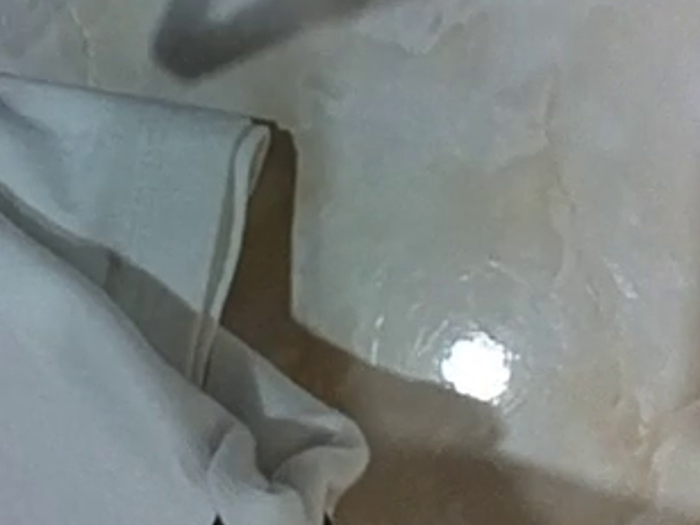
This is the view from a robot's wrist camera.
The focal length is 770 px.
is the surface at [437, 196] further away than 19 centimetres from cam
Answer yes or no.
No

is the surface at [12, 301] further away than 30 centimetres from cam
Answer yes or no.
No

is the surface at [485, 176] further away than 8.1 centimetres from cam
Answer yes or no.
Yes

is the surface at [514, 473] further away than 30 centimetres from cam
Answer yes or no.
No

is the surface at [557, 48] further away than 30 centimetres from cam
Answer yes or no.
No

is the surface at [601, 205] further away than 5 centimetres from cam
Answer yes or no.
Yes

